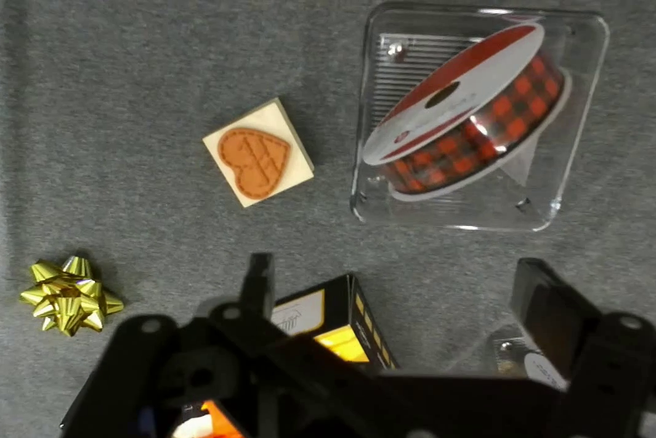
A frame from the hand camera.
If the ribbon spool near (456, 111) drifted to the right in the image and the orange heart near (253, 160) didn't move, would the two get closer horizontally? no
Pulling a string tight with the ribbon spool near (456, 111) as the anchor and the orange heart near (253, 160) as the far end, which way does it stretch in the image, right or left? left
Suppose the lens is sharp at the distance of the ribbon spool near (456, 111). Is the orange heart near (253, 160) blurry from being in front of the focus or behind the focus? behind the focus
